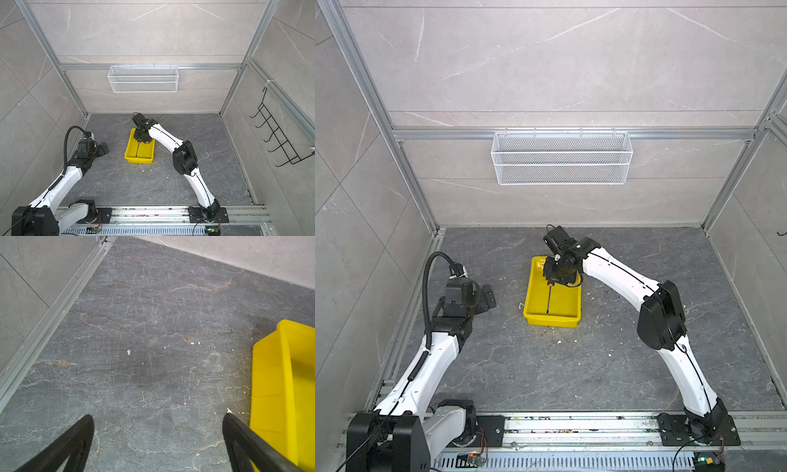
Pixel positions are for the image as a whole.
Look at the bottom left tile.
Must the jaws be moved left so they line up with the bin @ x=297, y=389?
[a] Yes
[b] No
[b]
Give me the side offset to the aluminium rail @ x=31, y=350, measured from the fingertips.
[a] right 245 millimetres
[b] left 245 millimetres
[b]
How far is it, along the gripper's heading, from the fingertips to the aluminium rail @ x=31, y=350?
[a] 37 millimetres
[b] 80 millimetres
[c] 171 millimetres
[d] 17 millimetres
[c]
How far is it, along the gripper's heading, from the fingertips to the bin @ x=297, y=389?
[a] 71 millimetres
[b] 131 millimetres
[b]
